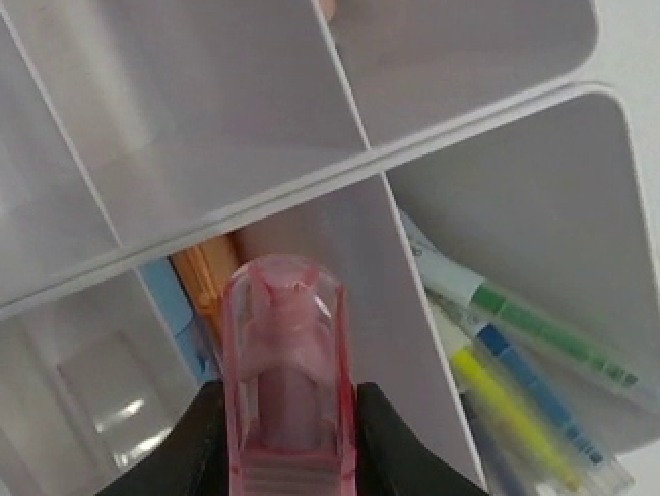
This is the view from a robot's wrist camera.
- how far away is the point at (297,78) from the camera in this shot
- approx. 17.0 centimetres
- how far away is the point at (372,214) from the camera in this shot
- approx. 17.5 centimetres
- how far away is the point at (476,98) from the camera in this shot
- approx. 16.7 centimetres
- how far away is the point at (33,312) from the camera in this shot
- approx. 24.2 centimetres
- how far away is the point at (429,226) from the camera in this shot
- approx. 23.6 centimetres
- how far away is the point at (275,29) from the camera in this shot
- approx. 16.8 centimetres
